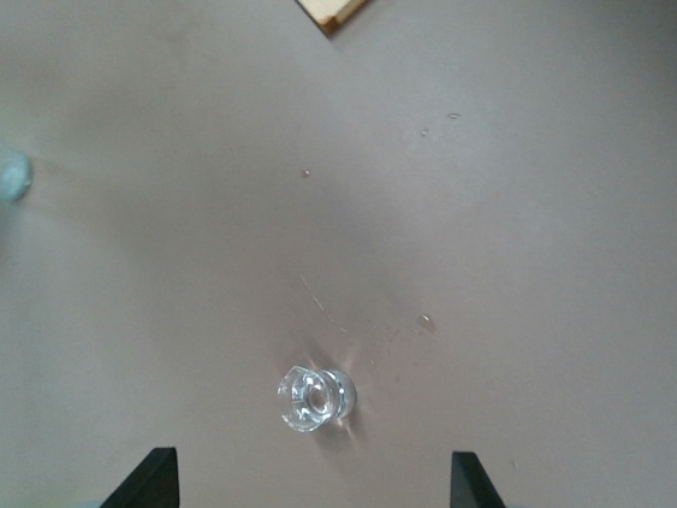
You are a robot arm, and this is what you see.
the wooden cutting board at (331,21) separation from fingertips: 0.442 meters.
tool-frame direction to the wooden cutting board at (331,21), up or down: Up.
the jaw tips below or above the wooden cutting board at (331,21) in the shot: Below.
